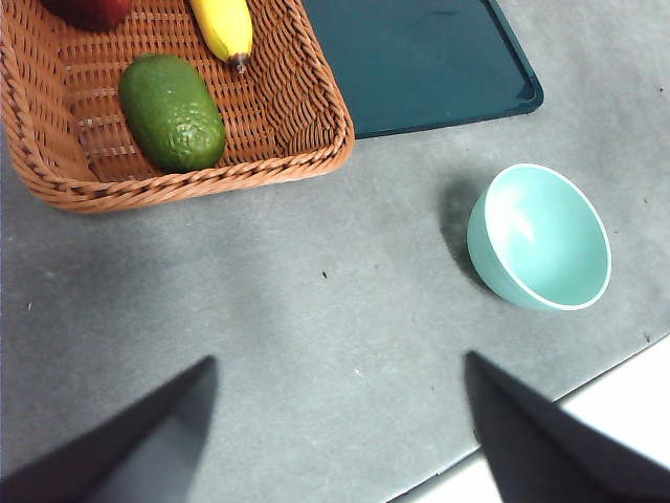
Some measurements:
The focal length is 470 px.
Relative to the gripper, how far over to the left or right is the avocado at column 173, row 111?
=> left 99 millimeters
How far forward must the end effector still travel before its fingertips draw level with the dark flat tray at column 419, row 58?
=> 391 millimeters
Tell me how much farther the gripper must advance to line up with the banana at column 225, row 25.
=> 259 millimeters
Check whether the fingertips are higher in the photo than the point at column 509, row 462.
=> yes
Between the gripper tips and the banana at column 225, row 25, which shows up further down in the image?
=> the gripper tips
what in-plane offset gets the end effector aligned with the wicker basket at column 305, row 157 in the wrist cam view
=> left 25 millimeters; up 22 millimeters
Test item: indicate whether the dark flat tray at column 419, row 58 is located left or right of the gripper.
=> right
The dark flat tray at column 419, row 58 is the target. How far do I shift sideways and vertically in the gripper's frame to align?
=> right 72 millimeters; up 85 millimeters
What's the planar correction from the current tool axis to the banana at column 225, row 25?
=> left 82 millimeters; up 102 millimeters
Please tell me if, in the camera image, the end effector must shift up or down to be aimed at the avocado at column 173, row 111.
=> up
